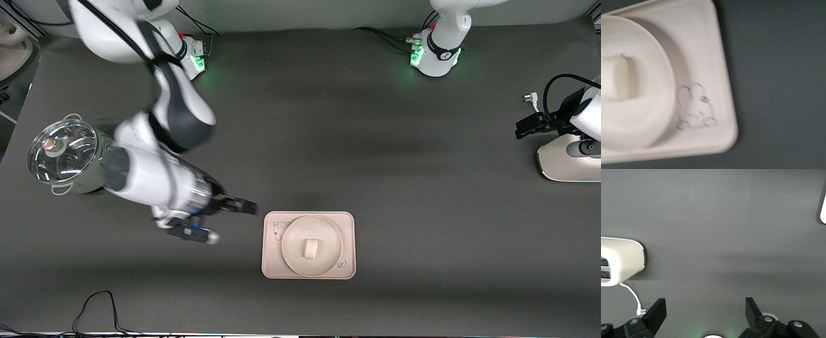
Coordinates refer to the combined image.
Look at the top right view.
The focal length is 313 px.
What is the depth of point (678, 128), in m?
0.445
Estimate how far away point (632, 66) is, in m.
0.445
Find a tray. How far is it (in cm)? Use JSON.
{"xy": [708, 63], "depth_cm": 40.9}
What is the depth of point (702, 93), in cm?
42.2
